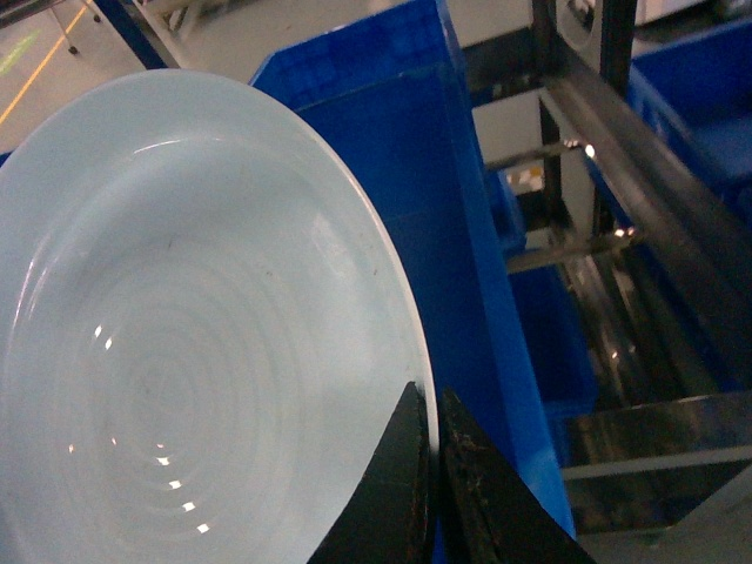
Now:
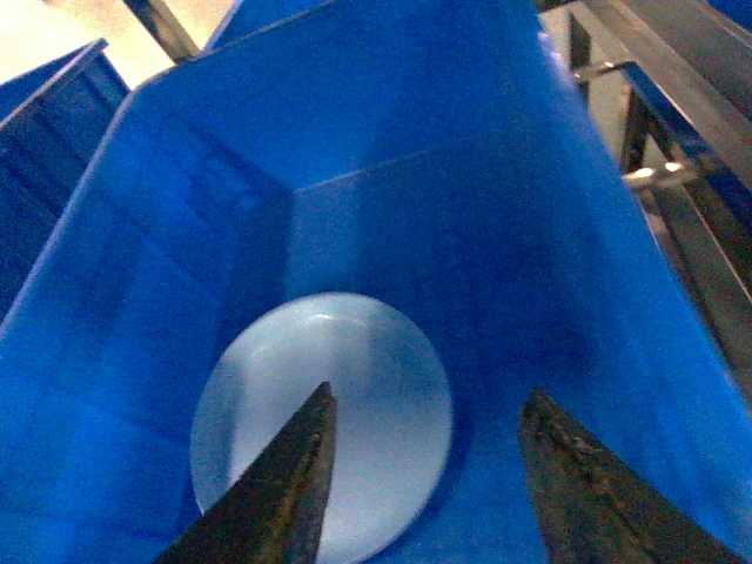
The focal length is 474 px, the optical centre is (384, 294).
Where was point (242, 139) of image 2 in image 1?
hidden
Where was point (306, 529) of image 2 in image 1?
on the gripper
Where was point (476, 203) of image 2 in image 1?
[441, 264]
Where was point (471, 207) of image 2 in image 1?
[437, 267]
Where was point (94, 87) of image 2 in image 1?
hidden
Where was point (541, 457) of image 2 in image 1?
on the gripper
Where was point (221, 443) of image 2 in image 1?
hidden
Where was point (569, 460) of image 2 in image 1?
on the gripper
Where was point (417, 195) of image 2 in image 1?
hidden
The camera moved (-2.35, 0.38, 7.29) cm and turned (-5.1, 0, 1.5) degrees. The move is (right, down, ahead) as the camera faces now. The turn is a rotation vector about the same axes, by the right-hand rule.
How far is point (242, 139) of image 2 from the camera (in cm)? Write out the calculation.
In image 1: hidden, so can't triangulate
Depth ≈ 45.9 cm
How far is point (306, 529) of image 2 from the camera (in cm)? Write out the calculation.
In image 1: it moves with the camera, so can't triangulate
Depth ≈ 8.1 cm
